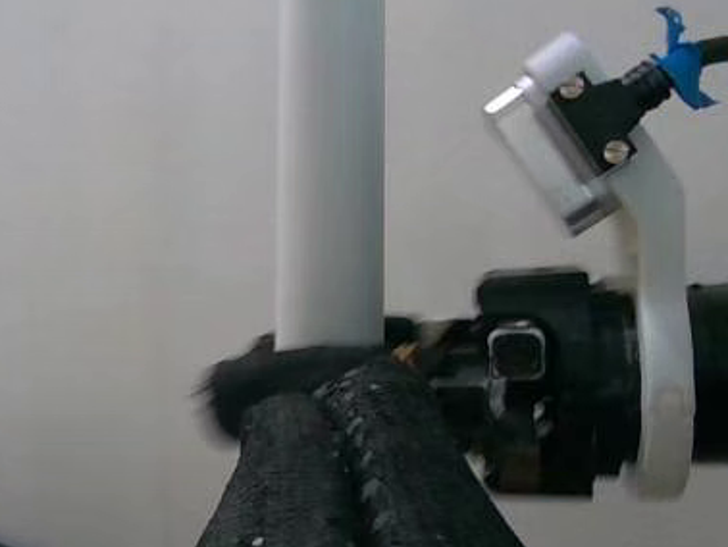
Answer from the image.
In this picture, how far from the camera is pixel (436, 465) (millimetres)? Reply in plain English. The range from the camera to pixel (436, 465) is 71 mm.
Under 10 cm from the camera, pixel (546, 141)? No
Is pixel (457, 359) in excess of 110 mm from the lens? Yes
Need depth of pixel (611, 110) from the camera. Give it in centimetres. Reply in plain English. The range from the camera to pixel (611, 110) is 19.1 cm.
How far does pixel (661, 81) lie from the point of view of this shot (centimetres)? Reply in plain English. Seen from the camera, pixel (661, 81) lies at a depth of 19.4 cm.
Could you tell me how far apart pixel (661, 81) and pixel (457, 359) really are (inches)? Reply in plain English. The straight-line distance between pixel (661, 81) and pixel (457, 359) is 3.1 in.
